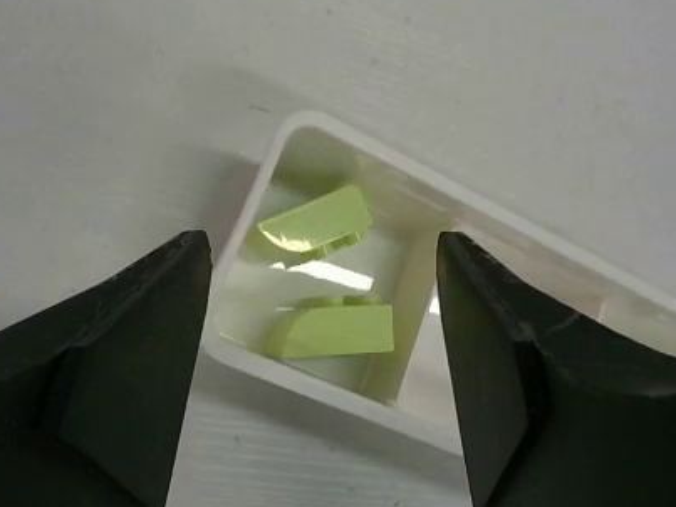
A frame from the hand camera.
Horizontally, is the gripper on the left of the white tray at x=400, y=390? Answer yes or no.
yes
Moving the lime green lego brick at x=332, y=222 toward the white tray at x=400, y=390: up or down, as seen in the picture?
down
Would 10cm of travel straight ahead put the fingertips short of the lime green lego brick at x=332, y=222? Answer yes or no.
no
